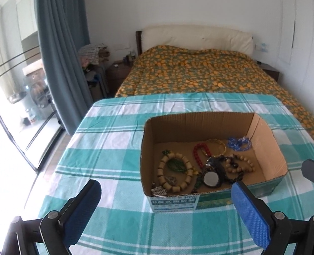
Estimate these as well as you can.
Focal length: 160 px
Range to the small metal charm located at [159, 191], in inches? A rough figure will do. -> I'd estimate 12 in.
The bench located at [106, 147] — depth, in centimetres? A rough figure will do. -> Estimated at 43 cm.
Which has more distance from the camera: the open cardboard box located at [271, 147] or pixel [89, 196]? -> Farther: the open cardboard box located at [271, 147]
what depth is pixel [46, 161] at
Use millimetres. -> About 1420 mm.
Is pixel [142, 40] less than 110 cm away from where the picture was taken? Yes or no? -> no
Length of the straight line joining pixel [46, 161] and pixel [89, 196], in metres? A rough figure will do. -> roughly 1.84 m
